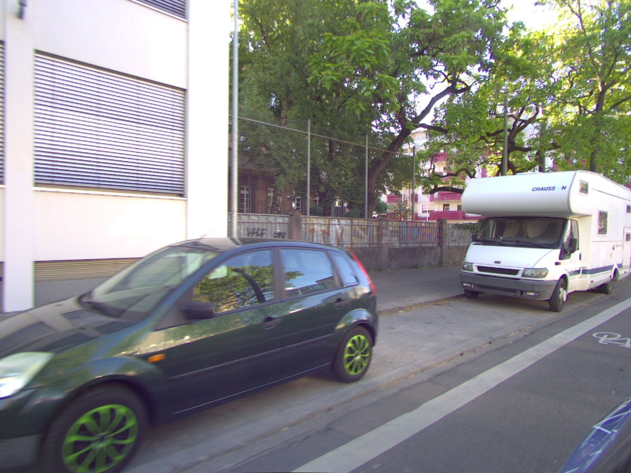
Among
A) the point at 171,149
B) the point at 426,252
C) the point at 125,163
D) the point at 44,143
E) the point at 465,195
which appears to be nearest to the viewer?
the point at 44,143

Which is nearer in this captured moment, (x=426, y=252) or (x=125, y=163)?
(x=125, y=163)

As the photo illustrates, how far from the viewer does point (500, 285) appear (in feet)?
27.6

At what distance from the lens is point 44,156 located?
21.5 feet

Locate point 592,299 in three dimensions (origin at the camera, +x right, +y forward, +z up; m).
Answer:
(6.45, 9.60, -1.42)

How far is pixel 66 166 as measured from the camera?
6822 millimetres

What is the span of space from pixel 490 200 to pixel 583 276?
8.41 ft

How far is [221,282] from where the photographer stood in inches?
167

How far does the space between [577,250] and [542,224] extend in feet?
3.94

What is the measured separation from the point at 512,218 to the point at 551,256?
2345 millimetres

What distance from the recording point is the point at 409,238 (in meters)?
14.6

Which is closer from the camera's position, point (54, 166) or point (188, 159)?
point (54, 166)

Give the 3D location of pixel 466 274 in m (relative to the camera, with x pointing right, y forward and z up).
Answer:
(3.30, 8.81, -0.79)

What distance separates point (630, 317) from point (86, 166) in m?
10.4

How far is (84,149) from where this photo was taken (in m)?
7.02

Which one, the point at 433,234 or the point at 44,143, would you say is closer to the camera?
the point at 44,143

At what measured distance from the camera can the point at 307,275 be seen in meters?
4.39

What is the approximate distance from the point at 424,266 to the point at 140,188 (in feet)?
34.9

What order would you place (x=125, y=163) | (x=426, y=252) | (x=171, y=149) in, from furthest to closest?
(x=426, y=252) > (x=171, y=149) > (x=125, y=163)

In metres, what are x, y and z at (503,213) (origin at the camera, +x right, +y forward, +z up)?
(4.41, 9.52, 0.52)

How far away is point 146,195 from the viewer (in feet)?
25.1

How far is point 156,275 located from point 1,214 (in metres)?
4.88

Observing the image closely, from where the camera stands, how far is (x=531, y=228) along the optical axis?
9.90 meters
